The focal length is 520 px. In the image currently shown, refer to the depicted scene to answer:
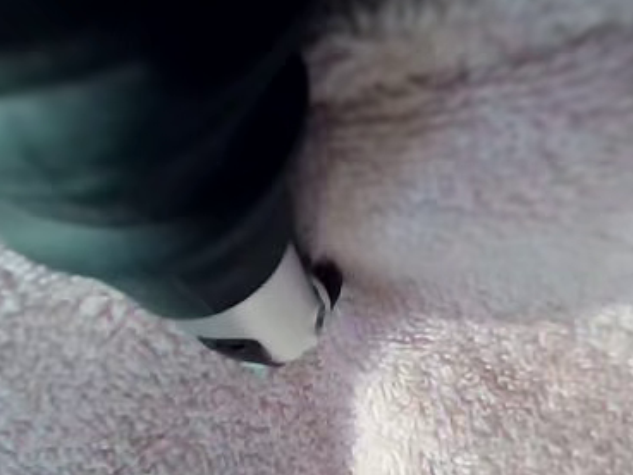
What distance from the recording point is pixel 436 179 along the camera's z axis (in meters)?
0.12

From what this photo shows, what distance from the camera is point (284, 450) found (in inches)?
4.71

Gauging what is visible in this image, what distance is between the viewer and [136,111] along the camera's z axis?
64 millimetres

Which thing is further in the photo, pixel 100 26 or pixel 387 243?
pixel 387 243

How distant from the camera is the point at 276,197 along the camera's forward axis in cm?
8.8

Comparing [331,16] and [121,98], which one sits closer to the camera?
[121,98]

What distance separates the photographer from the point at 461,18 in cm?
9.3

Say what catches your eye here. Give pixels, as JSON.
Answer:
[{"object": "cloth", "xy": [551, 434]}]

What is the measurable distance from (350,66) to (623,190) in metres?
0.07

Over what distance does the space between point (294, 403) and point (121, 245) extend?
5.9 centimetres

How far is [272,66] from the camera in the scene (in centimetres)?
7.5

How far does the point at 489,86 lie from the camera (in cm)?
10.7

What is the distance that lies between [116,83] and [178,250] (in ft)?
0.10

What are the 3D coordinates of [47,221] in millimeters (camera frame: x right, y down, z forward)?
(-40, -2, 78)

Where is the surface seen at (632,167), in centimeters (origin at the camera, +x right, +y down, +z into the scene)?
(6.7, -1.5, 11.3)

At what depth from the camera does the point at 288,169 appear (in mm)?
89

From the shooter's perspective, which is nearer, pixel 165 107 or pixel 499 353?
pixel 165 107
